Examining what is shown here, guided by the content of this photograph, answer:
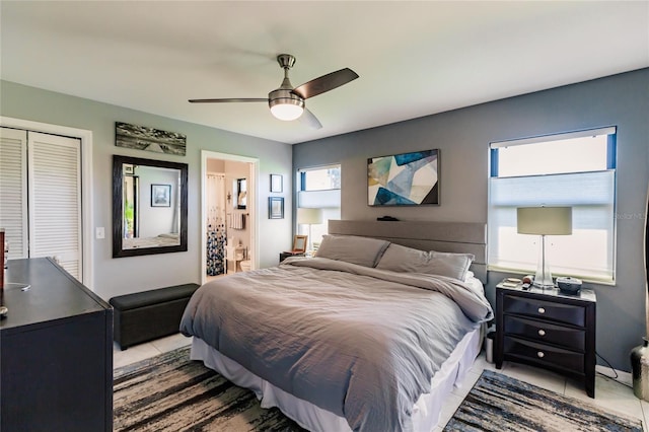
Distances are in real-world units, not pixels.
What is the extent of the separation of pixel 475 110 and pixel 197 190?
3509 mm

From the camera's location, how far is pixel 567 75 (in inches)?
102

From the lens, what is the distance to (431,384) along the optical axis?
1.81 metres

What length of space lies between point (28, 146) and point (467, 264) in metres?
4.34

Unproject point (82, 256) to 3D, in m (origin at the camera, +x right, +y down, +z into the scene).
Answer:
(-2.55, 0.42, 3.25)

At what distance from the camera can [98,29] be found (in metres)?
1.99

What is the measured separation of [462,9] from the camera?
1.77 meters

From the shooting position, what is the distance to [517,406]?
2.19m

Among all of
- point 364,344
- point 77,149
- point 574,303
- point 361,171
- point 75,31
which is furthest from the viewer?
point 361,171

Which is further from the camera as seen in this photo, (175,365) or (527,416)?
(175,365)

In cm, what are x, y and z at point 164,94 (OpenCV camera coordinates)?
(-159, -121, 307)

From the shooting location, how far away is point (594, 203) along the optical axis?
270 centimetres

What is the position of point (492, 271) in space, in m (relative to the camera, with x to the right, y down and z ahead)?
(1.75, 0.58, 3.22)

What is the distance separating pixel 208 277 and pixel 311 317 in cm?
463

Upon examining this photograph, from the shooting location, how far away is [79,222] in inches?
128

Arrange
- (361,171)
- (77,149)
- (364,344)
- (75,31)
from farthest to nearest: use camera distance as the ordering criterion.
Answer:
(361,171) > (77,149) > (75,31) > (364,344)

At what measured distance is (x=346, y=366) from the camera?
5.21 feet

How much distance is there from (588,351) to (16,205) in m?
5.02

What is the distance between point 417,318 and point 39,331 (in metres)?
1.75

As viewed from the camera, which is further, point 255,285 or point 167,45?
point 255,285

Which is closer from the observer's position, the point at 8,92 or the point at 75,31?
the point at 75,31

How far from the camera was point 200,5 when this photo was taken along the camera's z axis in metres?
1.75

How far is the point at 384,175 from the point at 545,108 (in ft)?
5.90
